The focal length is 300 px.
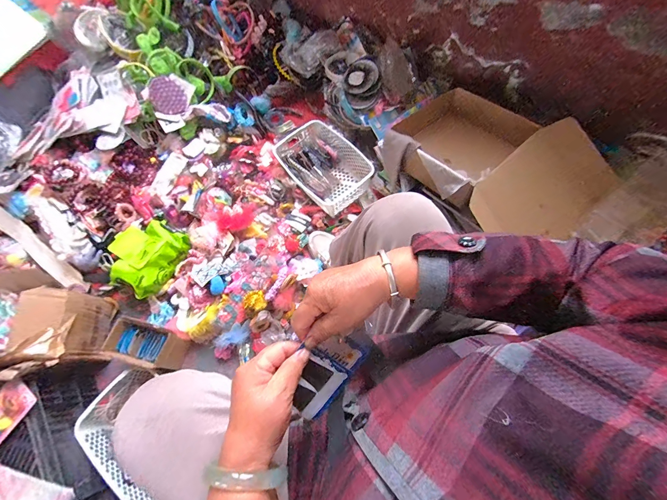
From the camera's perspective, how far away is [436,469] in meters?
0.193

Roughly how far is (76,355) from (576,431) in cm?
89.7

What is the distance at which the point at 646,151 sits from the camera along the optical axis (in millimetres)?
936

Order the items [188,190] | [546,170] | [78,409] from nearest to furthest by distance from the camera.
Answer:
1. [78,409]
2. [546,170]
3. [188,190]

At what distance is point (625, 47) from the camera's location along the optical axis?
0.797 metres

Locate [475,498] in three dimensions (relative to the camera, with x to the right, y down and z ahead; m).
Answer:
(0.081, 0.142, 0.174)

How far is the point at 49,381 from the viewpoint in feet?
2.200

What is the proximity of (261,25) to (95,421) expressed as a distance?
4.065 feet

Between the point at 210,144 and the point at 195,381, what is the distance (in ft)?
2.640

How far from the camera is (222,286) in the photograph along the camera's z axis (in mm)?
786

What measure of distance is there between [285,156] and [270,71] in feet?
1.274

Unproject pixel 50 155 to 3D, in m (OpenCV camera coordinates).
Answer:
(-0.845, -0.282, 0.909)

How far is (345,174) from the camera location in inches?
40.18

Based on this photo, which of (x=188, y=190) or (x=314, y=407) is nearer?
(x=314, y=407)

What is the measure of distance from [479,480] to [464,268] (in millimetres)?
173

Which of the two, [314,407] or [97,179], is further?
[97,179]

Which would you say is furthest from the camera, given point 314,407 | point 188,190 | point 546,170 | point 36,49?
point 36,49

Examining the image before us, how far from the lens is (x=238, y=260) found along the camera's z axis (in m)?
0.831

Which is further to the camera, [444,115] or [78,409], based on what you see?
[444,115]

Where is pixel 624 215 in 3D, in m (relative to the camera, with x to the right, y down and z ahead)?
(0.734, -0.088, 0.766)

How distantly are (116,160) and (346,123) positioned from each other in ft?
2.367

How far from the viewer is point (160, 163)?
3.212ft

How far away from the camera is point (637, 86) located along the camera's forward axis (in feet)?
2.771
